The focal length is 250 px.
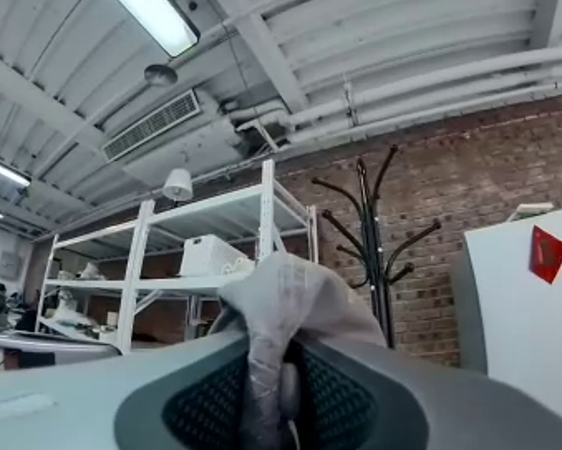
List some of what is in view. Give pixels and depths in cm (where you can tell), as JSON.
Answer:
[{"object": "black coat rack", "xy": [368, 221], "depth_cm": 69.8}, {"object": "cap", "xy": [285, 291]}]

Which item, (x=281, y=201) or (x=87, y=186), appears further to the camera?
(x=87, y=186)

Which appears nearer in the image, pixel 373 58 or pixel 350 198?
pixel 350 198

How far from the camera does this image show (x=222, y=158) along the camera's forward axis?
2.058 metres

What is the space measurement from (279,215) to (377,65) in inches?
51.02

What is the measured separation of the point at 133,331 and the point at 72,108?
7.191 ft

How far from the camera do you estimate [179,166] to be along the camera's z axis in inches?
85.63

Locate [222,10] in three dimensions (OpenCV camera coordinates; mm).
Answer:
(-349, -1272, 1175)

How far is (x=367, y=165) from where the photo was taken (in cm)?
169.1

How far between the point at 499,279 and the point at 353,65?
1.614 metres

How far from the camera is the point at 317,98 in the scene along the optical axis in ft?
6.116

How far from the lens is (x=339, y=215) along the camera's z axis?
5.471 ft

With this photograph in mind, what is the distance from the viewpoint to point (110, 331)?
5.012 feet

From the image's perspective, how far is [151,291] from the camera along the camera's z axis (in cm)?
158.0

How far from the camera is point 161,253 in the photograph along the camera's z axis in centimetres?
228.5

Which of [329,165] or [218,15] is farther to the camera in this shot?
[329,165]

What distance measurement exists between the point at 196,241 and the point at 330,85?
1.495 meters

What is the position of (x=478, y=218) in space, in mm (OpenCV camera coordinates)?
(1143, -21, 1235)
